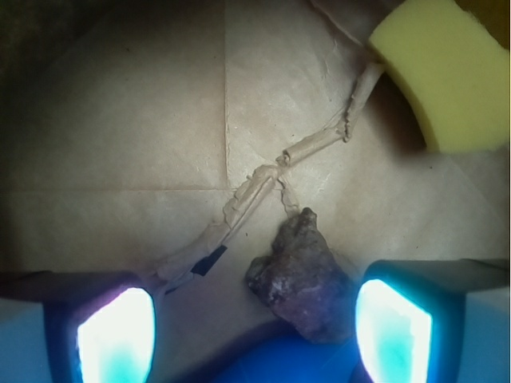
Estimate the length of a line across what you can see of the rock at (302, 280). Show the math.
Physical span ≈ 3.8 cm
Edges: (274, 239), (344, 339)
Span in the image = √((344 − 274)² + (339 − 239)²) = 122 px
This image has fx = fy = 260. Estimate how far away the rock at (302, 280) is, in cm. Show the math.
Depth = focal length × physical span ÷ span in the image = 260 × 3.8 ÷ 122 = 8.1 cm
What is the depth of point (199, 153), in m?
0.094
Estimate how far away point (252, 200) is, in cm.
9.5
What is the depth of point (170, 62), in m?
0.093
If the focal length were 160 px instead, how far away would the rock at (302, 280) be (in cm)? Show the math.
Depth = focal length × physical span ÷ span in the image = 160 × 3.8 ÷ 122 = 5.0 cm
